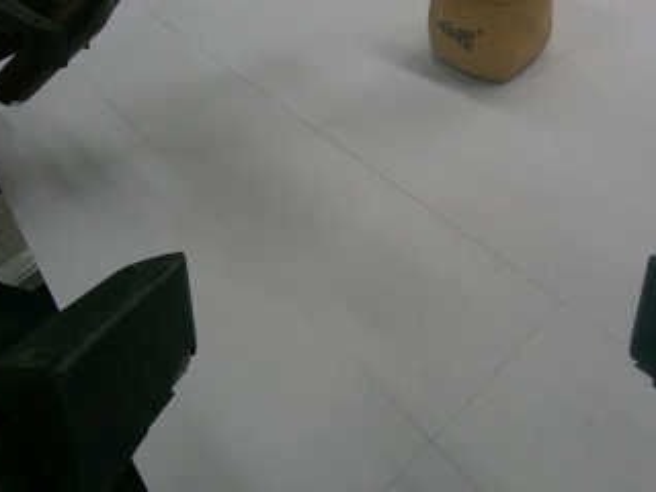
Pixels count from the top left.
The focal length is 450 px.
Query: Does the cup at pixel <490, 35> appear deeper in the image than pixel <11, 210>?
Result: no
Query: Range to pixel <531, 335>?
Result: 0.202 m
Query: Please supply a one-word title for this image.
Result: Workspace
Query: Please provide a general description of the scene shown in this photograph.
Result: The photograph shows a pale, flat surface marked with thin, straight lines, with a tan object bearing dark markings near the top edge. Black gripper parts are visible at the left and right sides, and another dark object appears in the upper left corner.
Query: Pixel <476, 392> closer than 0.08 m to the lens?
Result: no
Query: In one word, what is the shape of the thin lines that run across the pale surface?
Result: Straight
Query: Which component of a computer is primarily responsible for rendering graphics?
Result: The graphics processing unit (GPU)
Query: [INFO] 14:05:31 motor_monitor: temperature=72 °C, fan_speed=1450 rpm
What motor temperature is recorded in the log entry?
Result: 72 °C
